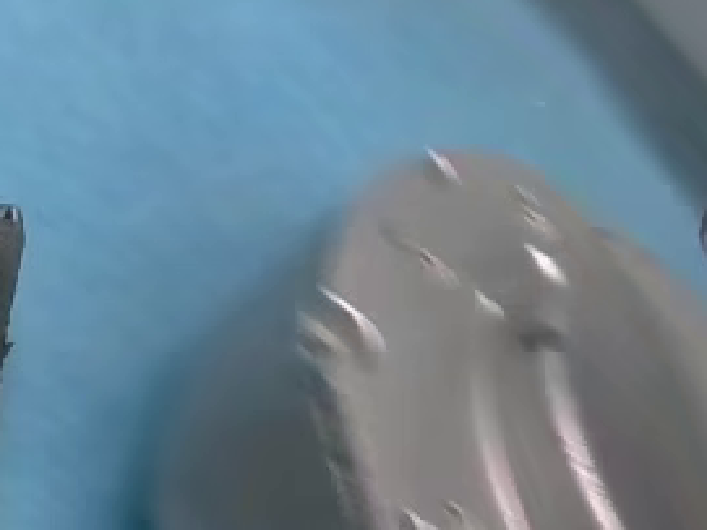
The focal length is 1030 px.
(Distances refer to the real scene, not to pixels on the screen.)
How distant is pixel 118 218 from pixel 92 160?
12 millimetres

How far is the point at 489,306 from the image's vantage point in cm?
11.2

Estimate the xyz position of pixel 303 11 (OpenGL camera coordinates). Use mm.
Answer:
(-13, 68, -271)

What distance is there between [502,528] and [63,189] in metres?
0.087

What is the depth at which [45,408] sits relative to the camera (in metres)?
0.128

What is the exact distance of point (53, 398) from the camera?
5.10 inches

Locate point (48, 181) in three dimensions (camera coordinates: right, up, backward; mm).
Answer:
(-47, 13, -154)

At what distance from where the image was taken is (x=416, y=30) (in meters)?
0.330

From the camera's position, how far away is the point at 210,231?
0.588 ft

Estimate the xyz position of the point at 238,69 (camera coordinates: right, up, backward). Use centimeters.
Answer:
(-2.5, 4.3, -22.2)

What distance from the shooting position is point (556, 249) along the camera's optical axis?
126 mm

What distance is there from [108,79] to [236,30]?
0.057 m

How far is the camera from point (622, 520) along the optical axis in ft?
0.352

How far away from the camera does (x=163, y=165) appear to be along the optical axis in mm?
180

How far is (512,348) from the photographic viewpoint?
0.113 metres
